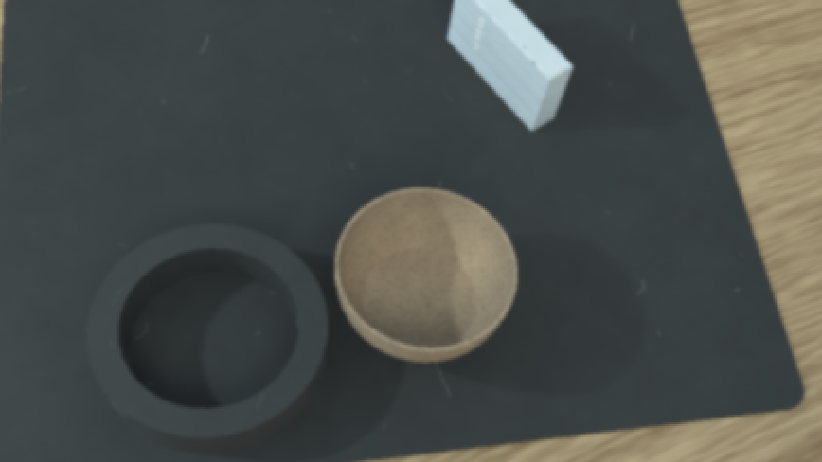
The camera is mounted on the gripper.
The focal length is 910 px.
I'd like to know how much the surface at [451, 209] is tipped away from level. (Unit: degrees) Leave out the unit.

83

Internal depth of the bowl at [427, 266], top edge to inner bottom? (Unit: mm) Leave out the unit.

34

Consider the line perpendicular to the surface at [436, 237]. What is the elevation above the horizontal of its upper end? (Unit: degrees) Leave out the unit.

35

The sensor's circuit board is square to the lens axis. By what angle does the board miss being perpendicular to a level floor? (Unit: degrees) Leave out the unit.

60

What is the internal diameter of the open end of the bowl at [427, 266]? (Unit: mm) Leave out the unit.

78

